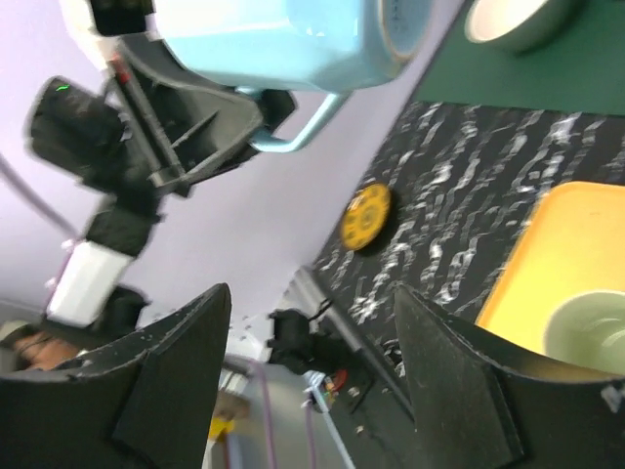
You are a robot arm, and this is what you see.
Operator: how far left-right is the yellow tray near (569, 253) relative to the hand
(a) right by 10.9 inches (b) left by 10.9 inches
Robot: (a)
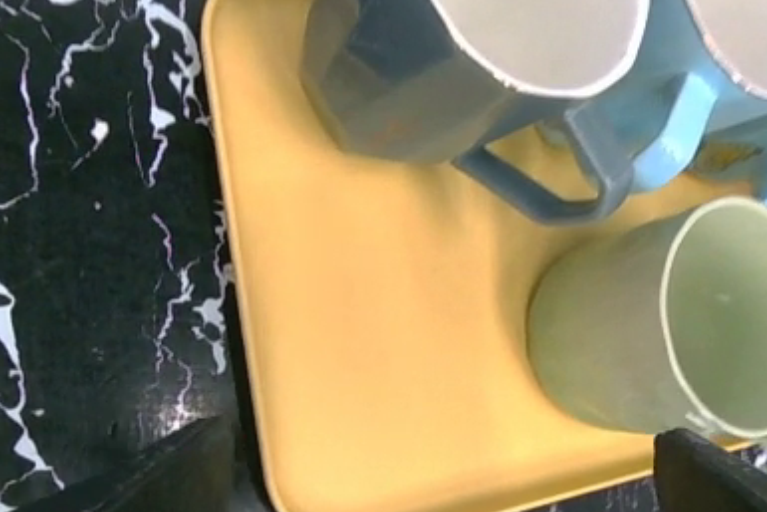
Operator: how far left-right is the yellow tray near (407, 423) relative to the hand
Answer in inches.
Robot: Left by 0.7 inches
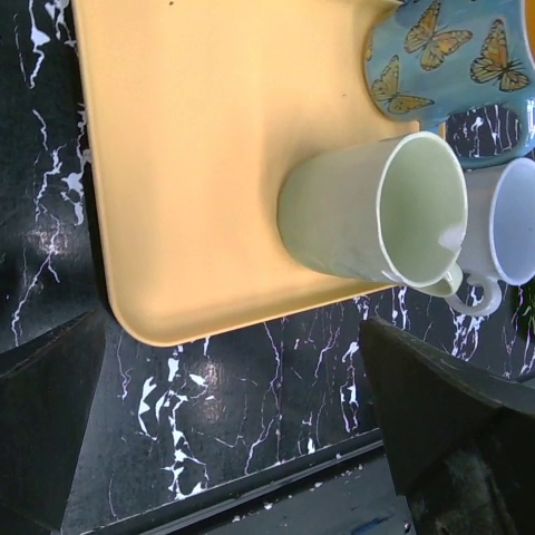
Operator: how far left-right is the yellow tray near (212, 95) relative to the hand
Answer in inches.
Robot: Left by 0.6 inches
